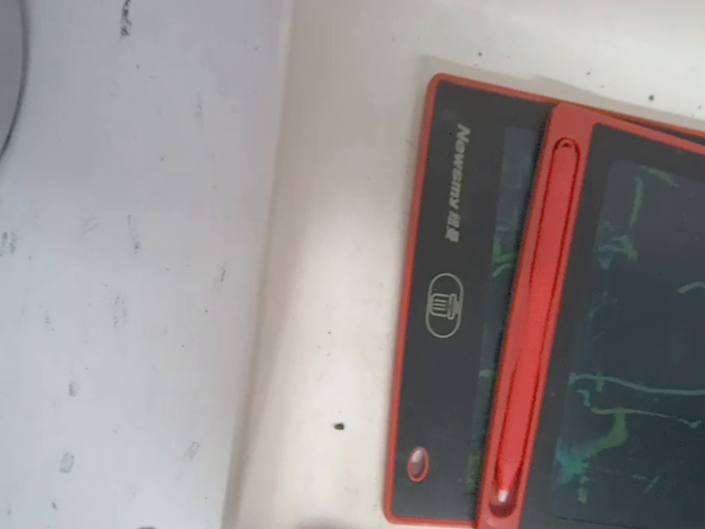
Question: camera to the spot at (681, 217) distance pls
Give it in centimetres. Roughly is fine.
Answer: ~21 centimetres.

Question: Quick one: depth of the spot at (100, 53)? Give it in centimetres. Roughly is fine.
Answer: ~20 centimetres.

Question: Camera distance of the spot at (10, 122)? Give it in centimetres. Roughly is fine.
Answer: ~18 centimetres.

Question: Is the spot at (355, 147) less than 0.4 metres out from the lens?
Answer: Yes.

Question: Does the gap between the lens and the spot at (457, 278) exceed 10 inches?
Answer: No.

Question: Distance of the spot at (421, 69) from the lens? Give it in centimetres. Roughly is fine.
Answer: ~20 centimetres.

